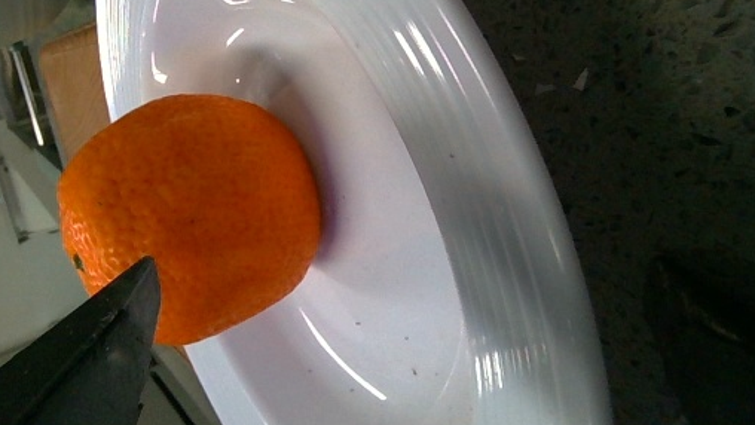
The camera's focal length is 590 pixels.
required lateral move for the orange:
left
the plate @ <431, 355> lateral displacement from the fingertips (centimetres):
right by 1.6
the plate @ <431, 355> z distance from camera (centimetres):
15.8
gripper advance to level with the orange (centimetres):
5.3
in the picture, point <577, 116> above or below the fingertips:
above
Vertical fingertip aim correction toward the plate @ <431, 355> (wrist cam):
down
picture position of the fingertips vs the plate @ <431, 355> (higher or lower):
higher
